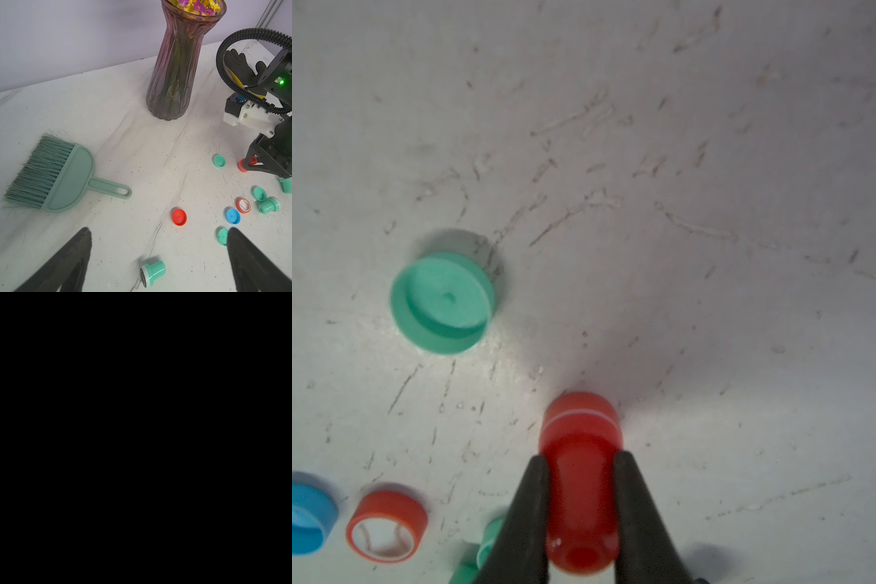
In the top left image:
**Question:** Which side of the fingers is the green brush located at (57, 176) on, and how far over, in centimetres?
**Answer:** Left 18.2 centimetres

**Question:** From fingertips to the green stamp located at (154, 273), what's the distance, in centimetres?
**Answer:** 18.9 centimetres

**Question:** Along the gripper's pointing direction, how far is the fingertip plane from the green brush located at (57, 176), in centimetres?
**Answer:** 17.0 centimetres

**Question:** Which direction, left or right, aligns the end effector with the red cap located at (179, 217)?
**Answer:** Right

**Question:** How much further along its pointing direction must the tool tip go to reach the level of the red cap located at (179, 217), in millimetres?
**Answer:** 147 millimetres

